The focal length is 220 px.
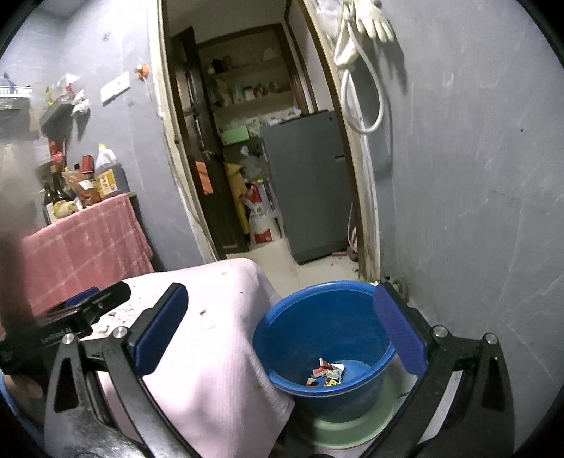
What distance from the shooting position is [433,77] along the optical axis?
0.36m

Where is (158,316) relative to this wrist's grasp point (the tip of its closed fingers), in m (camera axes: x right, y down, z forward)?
(-0.053, 0.004, -0.053)

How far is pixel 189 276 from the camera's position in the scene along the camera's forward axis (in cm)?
46.2

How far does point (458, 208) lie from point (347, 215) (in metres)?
0.82

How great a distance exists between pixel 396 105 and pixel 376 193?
37.3cm

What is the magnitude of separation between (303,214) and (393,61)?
3.013 feet

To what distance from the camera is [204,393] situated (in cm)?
18.0

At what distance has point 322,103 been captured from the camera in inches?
58.37

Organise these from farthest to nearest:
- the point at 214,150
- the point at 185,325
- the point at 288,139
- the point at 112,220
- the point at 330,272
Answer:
the point at 214,150 → the point at 330,272 → the point at 288,139 → the point at 112,220 → the point at 185,325

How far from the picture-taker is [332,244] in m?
1.31

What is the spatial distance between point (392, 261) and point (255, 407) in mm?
928

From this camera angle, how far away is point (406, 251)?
2.655ft

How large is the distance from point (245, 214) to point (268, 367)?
1.58 meters

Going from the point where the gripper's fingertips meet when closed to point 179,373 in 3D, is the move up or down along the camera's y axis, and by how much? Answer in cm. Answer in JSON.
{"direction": "down", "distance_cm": 15.3}

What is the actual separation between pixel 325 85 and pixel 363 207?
1001 millimetres

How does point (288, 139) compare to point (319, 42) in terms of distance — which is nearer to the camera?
point (319, 42)

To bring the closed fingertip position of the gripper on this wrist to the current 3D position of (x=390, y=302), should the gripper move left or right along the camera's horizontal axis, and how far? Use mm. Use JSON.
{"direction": "right", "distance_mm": 52}

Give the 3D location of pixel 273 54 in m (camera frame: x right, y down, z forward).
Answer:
(-0.043, -1.654, 1.643)

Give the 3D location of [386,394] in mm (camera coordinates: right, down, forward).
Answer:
(256, 404, 342)

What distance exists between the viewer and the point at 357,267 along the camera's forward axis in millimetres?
1163

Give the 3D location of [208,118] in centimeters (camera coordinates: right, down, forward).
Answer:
(-52.9, -80.3, 145.5)

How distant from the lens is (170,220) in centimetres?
82.7

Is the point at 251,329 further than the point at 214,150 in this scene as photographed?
No

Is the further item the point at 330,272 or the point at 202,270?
the point at 330,272

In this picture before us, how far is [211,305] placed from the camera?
330 millimetres

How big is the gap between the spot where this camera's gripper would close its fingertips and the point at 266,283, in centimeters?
37.8

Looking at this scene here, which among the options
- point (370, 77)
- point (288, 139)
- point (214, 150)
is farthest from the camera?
point (214, 150)
